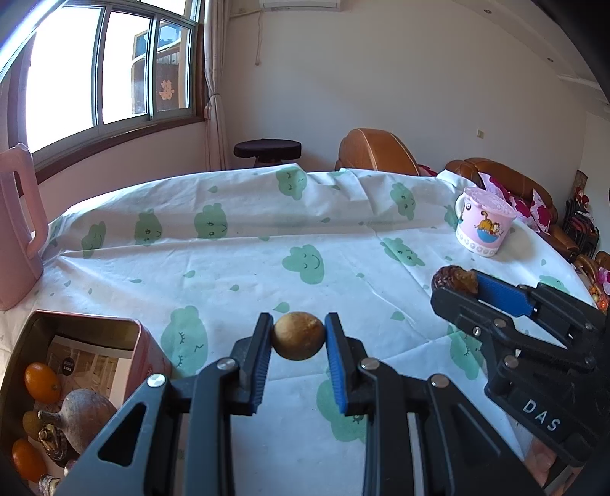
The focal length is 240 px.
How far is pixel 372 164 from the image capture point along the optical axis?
1.104 m

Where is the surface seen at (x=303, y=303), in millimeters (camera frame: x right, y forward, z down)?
(4, 202, 37)

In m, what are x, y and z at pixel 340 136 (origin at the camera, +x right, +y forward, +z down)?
(0.421, 2.088, -1.262)

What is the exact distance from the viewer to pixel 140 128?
1.062 metres

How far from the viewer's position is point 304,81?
177.8 centimetres

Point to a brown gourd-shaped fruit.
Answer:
(82, 418)

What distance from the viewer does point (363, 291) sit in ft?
0.708

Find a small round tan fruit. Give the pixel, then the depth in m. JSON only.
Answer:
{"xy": [298, 340], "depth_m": 0.103}

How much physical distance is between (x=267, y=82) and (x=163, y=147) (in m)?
1.249

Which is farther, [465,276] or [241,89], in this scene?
[241,89]

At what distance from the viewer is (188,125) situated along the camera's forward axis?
62.20 inches

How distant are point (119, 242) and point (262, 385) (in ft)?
0.971

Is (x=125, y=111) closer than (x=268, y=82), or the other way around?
(x=125, y=111)

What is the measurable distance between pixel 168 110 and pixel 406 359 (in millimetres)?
2066

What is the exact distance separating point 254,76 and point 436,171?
85.67 inches

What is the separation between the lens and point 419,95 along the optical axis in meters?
1.686

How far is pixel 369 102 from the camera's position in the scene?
1837 millimetres

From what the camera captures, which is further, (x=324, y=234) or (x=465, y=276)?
(x=324, y=234)

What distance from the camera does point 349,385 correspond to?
71 mm
